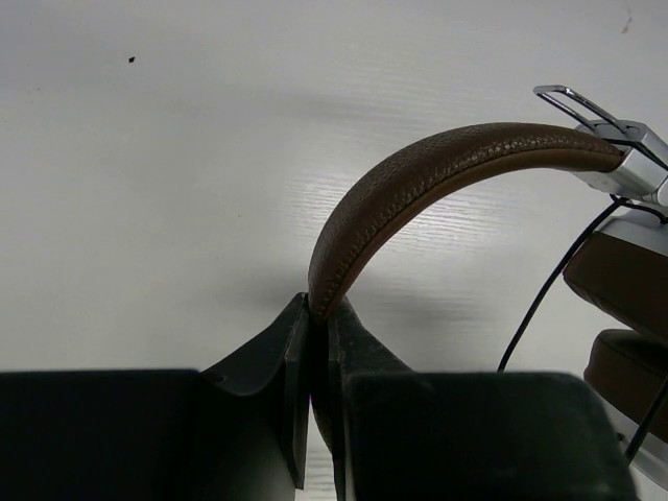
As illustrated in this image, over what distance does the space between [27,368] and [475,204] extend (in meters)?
0.30

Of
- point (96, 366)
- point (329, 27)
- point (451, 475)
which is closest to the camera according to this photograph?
point (451, 475)

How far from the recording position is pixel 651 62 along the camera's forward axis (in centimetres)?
34.5

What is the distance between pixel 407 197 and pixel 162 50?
0.785ft

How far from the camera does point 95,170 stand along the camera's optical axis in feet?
0.82

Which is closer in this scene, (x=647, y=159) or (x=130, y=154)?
(x=647, y=159)

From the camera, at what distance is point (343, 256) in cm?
11.3

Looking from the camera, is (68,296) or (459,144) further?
(68,296)

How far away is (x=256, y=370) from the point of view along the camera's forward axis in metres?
0.08

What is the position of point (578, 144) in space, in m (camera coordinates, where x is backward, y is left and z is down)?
(-0.112, -0.067, -0.031)

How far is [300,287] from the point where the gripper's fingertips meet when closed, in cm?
11.8

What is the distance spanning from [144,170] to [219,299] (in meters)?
0.09

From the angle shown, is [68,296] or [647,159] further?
[68,296]

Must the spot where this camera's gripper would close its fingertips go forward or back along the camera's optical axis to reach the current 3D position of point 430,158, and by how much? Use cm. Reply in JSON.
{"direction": "back", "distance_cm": 3.8}

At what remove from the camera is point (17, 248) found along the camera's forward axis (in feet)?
0.78

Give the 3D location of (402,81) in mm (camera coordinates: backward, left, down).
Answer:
(-298, -48, -128)

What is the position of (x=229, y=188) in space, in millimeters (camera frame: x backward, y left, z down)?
(-265, 70, -44)

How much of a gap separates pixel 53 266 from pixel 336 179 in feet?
0.60

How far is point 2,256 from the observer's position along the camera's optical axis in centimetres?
23.6

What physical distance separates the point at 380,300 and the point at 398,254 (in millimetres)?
34

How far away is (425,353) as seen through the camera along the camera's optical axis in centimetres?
27.7

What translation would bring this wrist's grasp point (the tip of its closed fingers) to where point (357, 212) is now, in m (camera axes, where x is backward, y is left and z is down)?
(0.035, -0.012, -0.029)

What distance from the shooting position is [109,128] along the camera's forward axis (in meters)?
0.26

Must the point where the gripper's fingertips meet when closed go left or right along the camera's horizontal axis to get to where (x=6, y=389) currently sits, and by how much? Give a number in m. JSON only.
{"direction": "left", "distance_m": 0.022}

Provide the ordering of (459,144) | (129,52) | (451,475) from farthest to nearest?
(129,52), (459,144), (451,475)

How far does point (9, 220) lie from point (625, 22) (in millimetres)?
486

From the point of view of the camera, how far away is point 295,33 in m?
0.29
